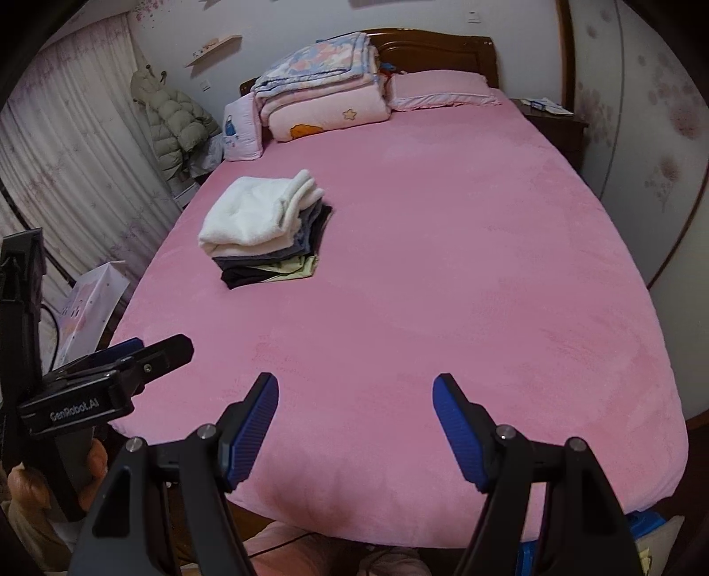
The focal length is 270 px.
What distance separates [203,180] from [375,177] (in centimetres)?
167.5

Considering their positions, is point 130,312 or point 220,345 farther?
point 130,312

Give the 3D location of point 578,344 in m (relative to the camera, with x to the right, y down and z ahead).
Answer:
(0.394, 0.071, 0.360)

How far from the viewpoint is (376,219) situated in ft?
2.222

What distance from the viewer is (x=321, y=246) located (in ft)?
2.202

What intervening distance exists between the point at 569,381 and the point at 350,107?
1.361 m

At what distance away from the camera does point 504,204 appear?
0.605m

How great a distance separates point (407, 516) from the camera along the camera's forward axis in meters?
0.300

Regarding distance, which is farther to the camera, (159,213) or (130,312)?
(159,213)

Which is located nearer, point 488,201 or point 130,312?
point 488,201

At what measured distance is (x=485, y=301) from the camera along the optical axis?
46.7cm

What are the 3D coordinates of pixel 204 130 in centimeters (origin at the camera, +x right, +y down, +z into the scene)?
(-111.4, -127.8, 148.3)

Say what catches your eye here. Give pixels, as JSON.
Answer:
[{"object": "curtain", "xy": [67, 177]}]

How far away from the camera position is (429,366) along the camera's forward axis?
42.9 cm

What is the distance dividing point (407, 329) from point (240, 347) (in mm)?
356

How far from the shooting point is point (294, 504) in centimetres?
34.5

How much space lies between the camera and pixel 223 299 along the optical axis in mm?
661

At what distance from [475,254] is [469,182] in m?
0.297
